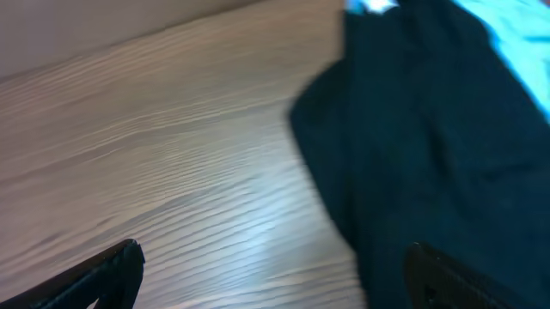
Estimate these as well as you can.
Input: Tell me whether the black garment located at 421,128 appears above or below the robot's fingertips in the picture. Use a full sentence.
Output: The black garment located at 421,128 appears above the robot's fingertips in the picture.
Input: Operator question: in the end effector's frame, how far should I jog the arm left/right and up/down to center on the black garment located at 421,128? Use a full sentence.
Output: To center the black garment located at 421,128 on the tool axis, the gripper moves 0.174 m right and 0.038 m down.
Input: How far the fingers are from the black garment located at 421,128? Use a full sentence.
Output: The black garment located at 421,128 is located 0.298 m from the end effector's fingertips.
